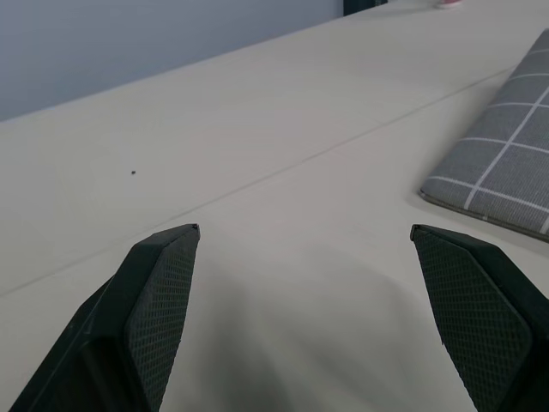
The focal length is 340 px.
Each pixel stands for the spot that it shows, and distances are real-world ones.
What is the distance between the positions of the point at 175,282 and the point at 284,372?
0.071 m

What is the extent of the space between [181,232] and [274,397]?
0.241 feet

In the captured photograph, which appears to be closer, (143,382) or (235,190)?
(143,382)

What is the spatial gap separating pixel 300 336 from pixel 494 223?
118 mm

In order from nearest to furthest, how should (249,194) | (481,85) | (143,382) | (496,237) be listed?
1. (143,382)
2. (496,237)
3. (249,194)
4. (481,85)

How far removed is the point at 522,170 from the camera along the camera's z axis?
0.591 feet

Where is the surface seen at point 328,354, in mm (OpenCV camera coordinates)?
(20, 56, 129)

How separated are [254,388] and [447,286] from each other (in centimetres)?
8.1

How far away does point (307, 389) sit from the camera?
12.3 cm

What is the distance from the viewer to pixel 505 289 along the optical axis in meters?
0.064

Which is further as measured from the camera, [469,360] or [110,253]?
[110,253]

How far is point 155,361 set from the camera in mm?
68

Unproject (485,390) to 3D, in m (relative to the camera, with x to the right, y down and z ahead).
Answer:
(0.042, 0.037, 0.068)

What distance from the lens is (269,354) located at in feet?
0.441

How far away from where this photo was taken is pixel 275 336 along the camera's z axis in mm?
139

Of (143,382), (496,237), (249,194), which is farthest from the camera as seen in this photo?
(249,194)

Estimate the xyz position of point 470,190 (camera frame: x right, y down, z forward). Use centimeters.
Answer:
(10.6, -0.9, 18.3)

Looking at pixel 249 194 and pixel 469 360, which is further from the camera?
pixel 249 194

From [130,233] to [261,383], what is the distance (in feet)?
0.441

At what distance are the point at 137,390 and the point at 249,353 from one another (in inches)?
3.14

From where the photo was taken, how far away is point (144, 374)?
62 mm

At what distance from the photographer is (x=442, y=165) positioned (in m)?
0.205

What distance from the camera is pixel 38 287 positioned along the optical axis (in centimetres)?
19.1
